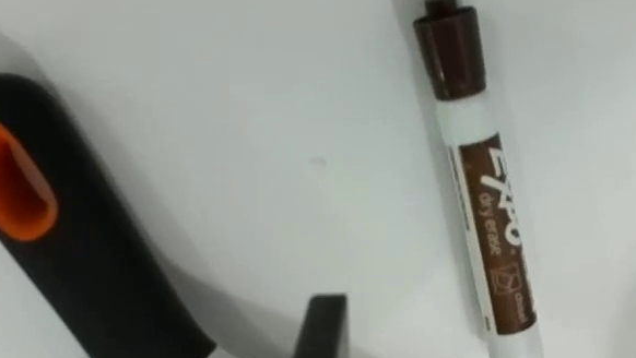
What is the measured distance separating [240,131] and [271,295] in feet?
0.186

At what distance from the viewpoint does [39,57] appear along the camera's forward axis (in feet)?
0.829

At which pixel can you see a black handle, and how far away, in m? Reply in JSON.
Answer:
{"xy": [89, 265], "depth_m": 0.242}

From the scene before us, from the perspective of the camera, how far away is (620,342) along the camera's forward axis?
0.864 feet

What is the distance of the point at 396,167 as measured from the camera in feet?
0.826

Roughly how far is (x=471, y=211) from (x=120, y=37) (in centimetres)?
11.6

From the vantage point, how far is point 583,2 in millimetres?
231

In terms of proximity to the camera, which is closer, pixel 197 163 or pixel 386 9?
pixel 386 9

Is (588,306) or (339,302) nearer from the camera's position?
(339,302)

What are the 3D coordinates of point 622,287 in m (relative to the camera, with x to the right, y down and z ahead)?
(0.102, 0.036, 0.257)

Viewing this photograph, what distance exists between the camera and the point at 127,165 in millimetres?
261

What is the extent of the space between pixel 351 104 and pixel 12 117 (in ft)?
0.315

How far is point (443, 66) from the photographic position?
0.228 meters

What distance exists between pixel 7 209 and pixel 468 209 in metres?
0.133

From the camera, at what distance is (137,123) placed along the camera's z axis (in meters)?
0.256

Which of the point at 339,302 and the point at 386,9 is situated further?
the point at 386,9

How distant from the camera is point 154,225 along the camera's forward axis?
266mm

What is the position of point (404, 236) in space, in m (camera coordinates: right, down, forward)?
(0.029, 0.019, 0.259)
